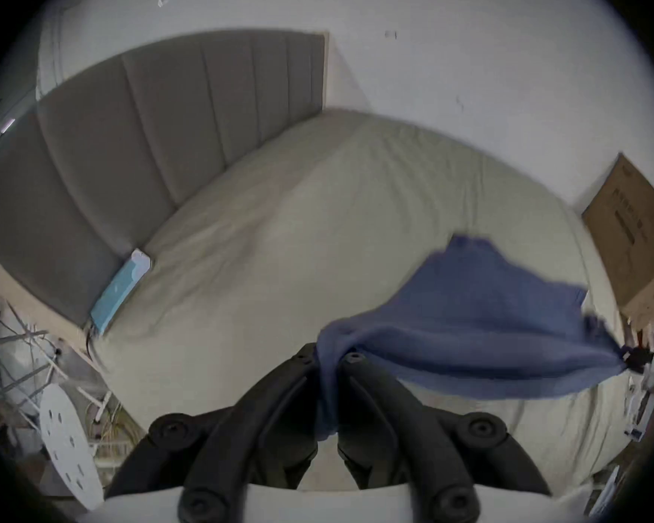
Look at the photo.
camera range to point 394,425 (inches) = 2.0
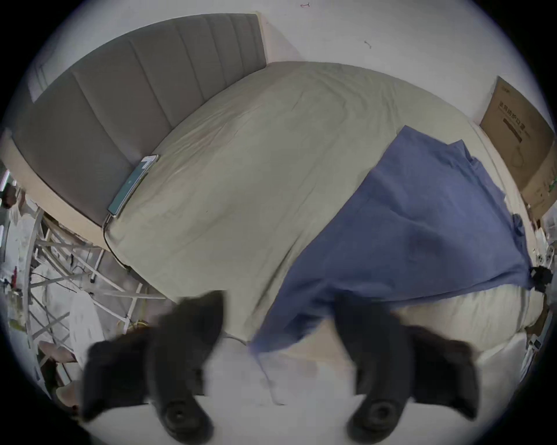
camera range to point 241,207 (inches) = 7.9
